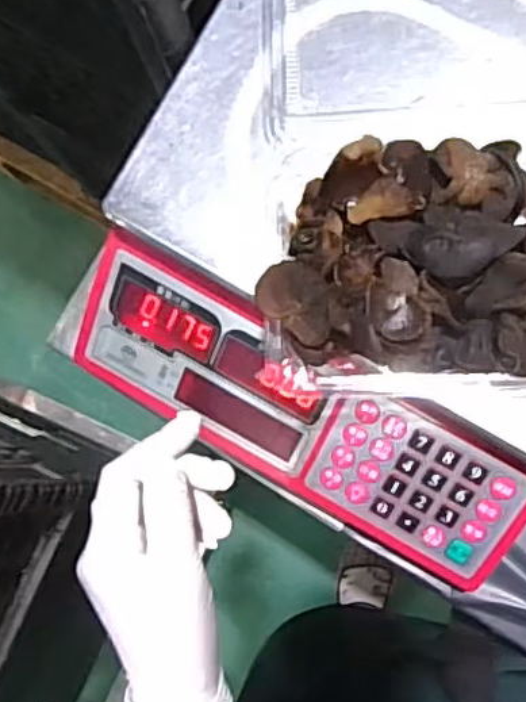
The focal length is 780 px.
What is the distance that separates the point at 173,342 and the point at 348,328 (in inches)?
5.61

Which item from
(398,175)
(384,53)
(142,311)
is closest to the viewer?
(398,175)

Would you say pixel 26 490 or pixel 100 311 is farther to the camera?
pixel 100 311

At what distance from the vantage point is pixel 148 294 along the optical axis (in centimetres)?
48.5

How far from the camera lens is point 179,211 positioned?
45.1 centimetres

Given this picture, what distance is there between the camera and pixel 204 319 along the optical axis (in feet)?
1.555

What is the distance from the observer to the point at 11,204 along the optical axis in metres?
1.448

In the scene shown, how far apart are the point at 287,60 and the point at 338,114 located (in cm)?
4.0

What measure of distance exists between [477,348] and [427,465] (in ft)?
0.305

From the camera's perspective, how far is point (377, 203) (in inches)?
15.30

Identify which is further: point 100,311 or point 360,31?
point 100,311

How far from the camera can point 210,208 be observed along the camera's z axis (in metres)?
0.450

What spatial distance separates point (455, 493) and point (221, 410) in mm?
153

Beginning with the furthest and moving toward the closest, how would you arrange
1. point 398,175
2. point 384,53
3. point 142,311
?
point 142,311
point 384,53
point 398,175

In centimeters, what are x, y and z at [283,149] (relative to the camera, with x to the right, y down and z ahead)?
(1.2, -10.7, 44.7)

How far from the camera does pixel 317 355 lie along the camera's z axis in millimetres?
393

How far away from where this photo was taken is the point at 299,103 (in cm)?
44.7

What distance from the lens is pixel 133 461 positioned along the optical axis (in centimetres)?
35.7

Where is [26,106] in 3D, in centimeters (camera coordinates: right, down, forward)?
(-26.7, -27.1, 95.3)

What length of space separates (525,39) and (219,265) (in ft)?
0.654

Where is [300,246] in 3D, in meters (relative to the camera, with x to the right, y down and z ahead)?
(0.020, -0.050, 0.398)

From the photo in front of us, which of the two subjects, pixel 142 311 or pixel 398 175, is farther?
pixel 142 311

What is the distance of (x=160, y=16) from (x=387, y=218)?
231mm
